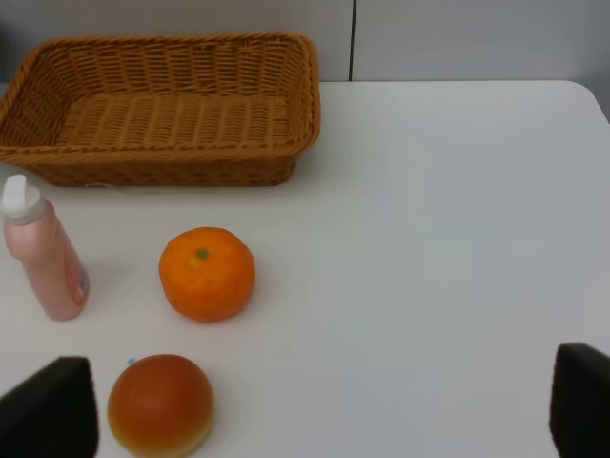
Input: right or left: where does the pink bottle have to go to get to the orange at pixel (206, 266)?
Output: right
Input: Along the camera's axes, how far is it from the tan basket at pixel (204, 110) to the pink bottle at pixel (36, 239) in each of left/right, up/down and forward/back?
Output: 7.4 cm to the left, 13.4 cm down and 22.2 cm back
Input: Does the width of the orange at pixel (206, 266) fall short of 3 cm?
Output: no
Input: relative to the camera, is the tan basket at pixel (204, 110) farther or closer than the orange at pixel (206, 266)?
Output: farther
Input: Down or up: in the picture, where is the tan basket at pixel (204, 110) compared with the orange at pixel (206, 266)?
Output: up
